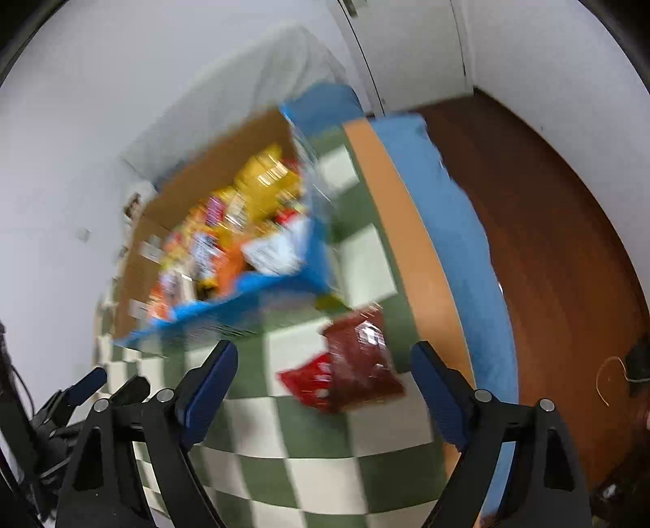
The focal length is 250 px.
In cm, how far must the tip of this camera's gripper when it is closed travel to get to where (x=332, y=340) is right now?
10.2

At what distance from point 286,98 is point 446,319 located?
5.110 ft

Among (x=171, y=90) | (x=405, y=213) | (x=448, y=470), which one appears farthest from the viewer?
(x=171, y=90)

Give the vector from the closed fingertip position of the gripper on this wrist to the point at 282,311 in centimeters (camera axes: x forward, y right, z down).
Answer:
(8.0, -3.5, -0.6)

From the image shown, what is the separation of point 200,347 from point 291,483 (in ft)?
0.67

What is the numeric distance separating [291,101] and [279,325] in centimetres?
139.0

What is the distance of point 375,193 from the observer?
26.2 cm

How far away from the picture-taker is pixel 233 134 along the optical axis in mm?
282

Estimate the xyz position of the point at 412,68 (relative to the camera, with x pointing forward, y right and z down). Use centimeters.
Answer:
(119.1, 60.6, -140.2)

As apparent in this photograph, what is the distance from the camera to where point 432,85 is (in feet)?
4.31

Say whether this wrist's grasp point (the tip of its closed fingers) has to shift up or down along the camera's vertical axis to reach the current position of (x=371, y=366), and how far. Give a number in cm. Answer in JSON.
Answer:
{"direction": "down", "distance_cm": 4.3}

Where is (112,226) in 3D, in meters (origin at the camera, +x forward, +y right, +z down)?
(1.092, -1.270, -0.295)

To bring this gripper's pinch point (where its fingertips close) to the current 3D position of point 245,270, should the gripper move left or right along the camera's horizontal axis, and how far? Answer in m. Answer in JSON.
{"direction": "left", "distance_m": 0.087}

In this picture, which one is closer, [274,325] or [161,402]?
[161,402]

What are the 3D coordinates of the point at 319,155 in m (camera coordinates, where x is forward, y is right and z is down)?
(0.336, -0.006, -0.174)

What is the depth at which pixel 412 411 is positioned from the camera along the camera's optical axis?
185 mm

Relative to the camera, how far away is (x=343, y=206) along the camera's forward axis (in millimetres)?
278

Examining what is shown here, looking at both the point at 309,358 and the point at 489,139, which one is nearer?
the point at 309,358

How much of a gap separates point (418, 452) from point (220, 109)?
67.25 inches

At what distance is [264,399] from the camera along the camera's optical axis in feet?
0.79

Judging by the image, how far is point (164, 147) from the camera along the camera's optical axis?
4.189ft

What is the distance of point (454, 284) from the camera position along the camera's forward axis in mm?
203

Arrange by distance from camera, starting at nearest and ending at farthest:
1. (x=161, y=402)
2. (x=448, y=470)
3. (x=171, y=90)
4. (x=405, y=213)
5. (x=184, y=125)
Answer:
(x=161, y=402) < (x=448, y=470) < (x=405, y=213) < (x=171, y=90) < (x=184, y=125)

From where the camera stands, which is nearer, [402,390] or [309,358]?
[402,390]

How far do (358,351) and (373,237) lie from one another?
0.11m

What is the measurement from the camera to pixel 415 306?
20.9 cm

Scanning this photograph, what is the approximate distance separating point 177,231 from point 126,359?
0.945ft
